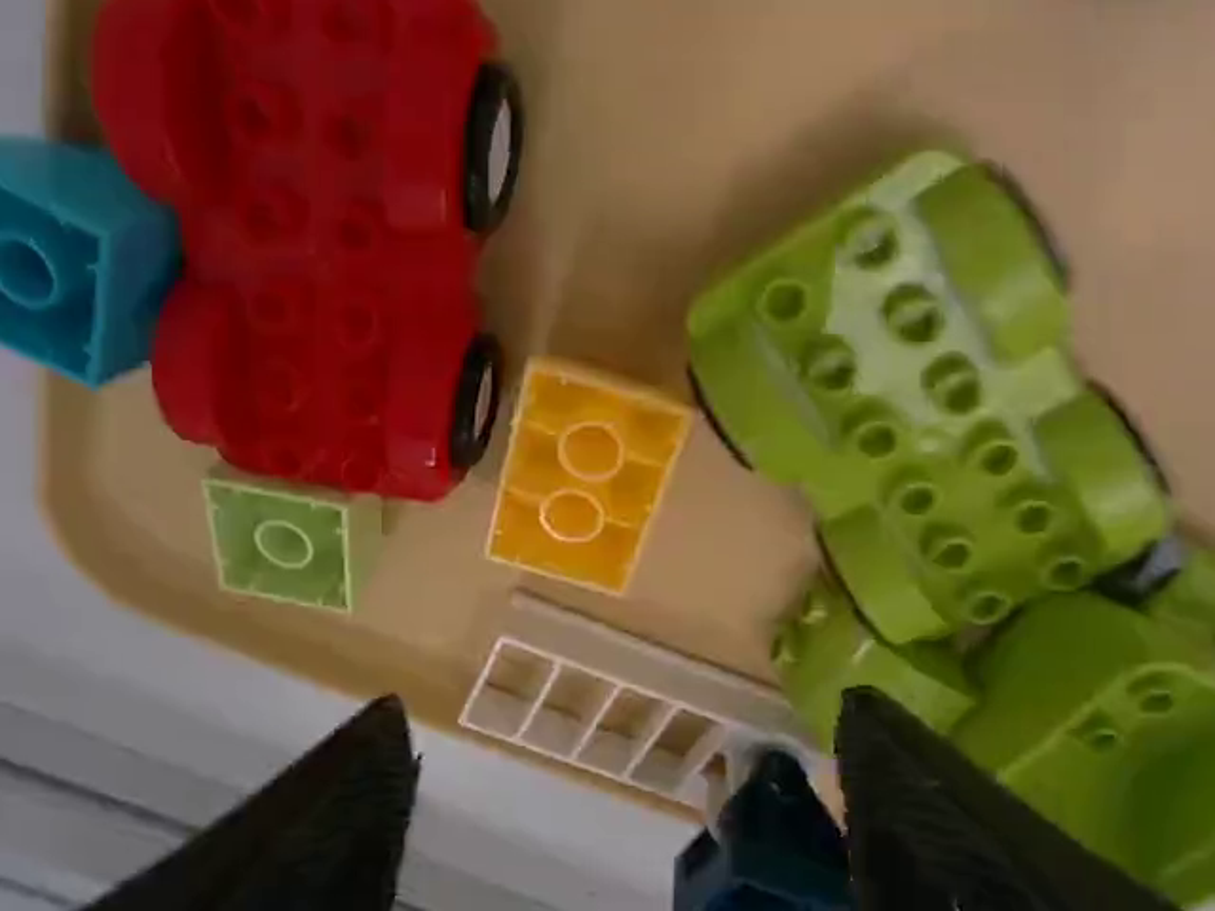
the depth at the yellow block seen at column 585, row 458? Estimated at 5.7in.
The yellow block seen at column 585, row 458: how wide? roughly 1.2in
